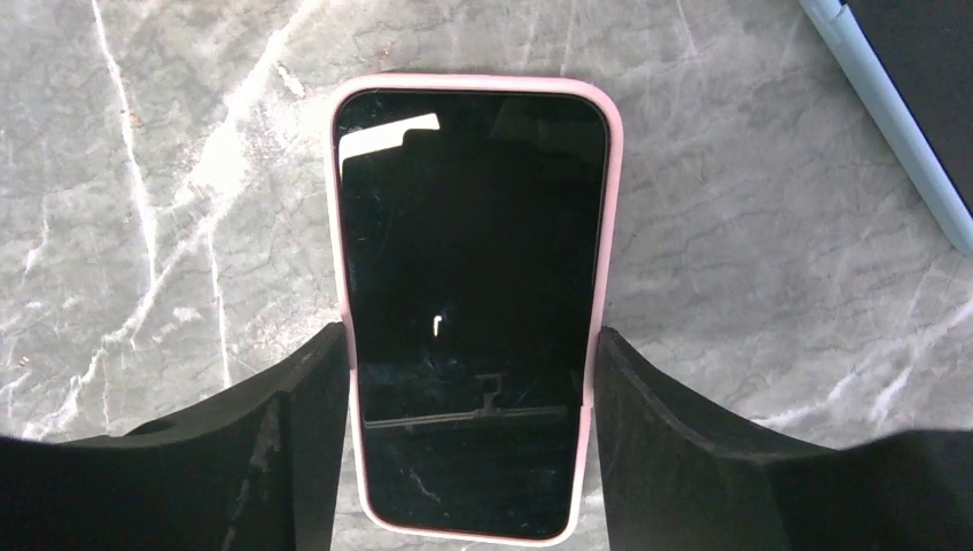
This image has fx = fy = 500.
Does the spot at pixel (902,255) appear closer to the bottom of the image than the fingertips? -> no
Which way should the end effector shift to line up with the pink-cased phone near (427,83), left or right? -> left
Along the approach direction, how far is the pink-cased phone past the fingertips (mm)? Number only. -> 37
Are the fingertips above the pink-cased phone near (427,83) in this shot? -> no
